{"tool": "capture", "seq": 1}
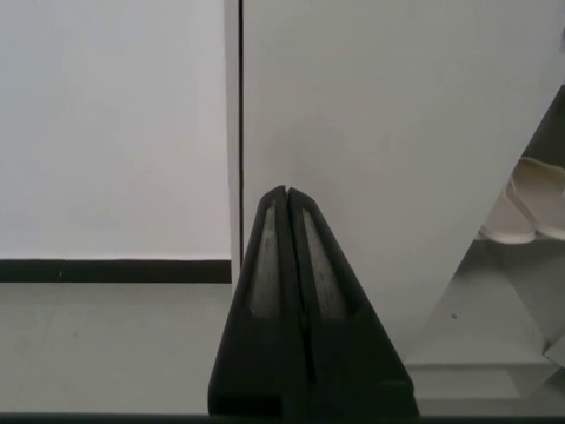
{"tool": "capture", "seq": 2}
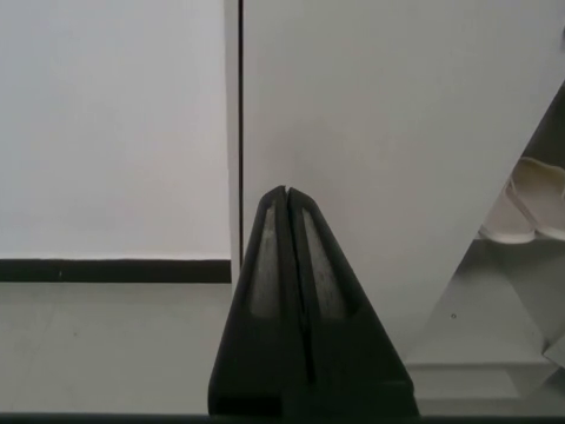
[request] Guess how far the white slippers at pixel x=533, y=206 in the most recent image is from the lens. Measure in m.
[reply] 0.510
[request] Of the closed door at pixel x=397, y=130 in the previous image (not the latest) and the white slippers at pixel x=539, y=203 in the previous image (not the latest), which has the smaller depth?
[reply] closed door
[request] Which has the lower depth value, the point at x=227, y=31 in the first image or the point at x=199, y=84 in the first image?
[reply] point at x=227, y=31 in the first image
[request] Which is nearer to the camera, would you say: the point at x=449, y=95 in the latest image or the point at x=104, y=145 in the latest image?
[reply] point at x=449, y=95 in the latest image
